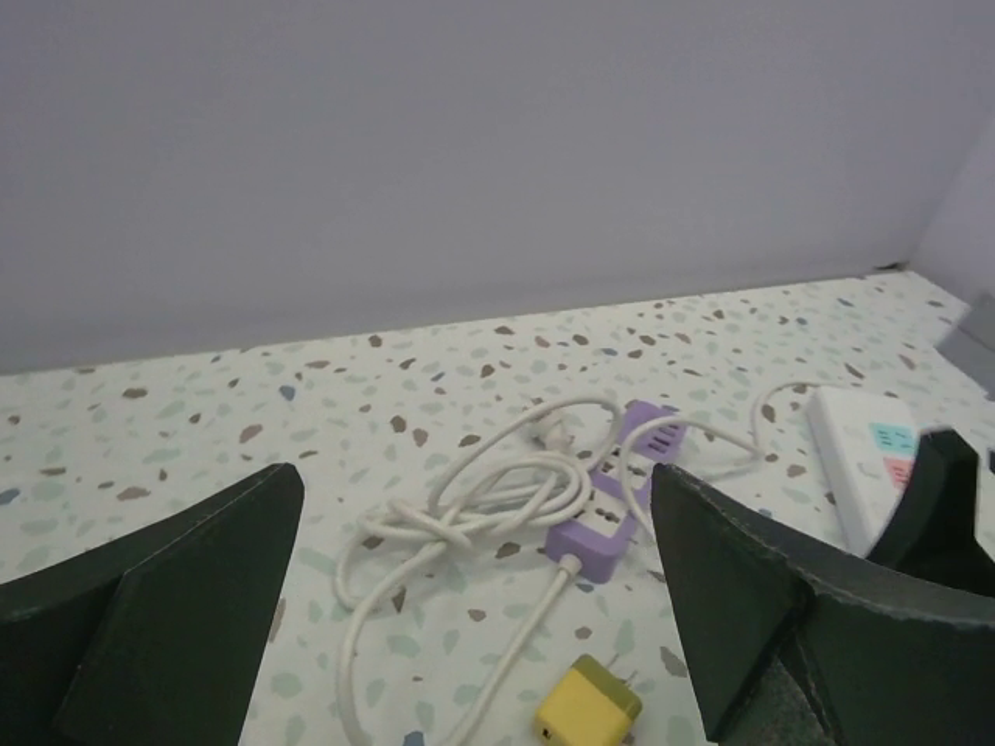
Question: What about the yellow plug, within 170 mm of the jaw tips?
Answer: No

